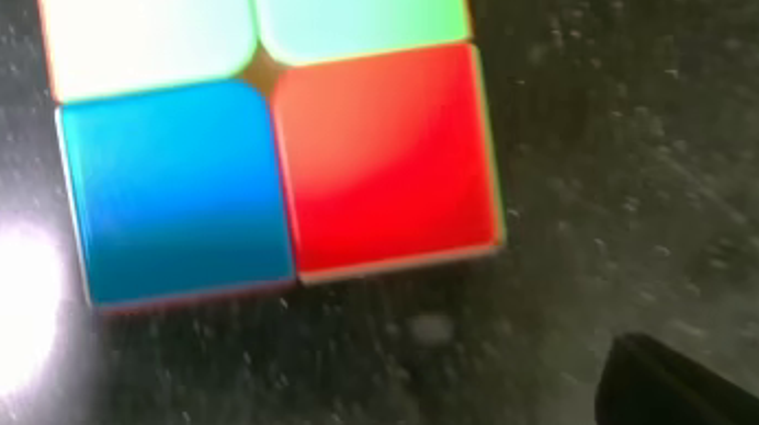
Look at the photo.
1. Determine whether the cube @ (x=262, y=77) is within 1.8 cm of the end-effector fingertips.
No
